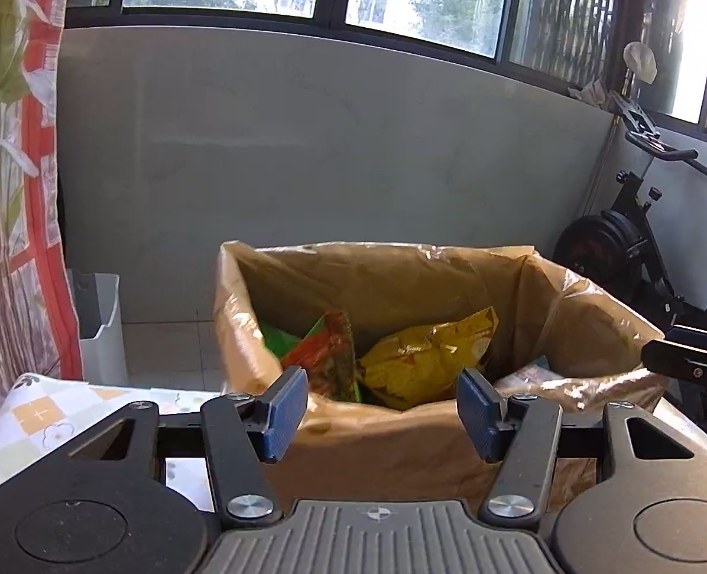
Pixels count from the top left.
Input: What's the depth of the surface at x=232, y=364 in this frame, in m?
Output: 0.200m
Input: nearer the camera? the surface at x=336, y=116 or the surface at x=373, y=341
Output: the surface at x=373, y=341
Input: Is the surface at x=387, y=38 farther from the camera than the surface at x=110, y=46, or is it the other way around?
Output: the surface at x=387, y=38
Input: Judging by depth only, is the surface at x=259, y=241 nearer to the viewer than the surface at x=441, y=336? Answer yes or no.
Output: no
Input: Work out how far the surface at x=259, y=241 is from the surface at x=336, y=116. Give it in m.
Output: 0.477m
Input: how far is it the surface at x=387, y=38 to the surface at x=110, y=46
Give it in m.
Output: 0.925m
